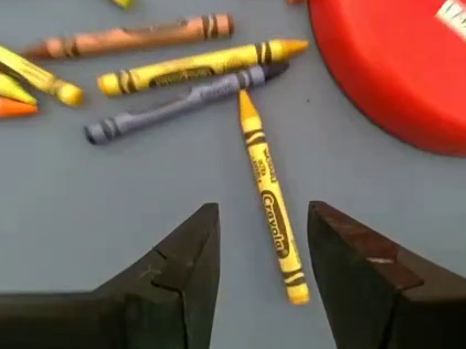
[request] To tow the blue crayon @ (103, 131) farther from the brown crayon @ (189, 30), which way should the robot drag it, left or right?
[reply] left
[request] If the robot pushed the blue crayon @ (103, 131) sideways toward the yellow crayon @ (250, 120), would it push to the left or right, as seen by the camera?
[reply] right
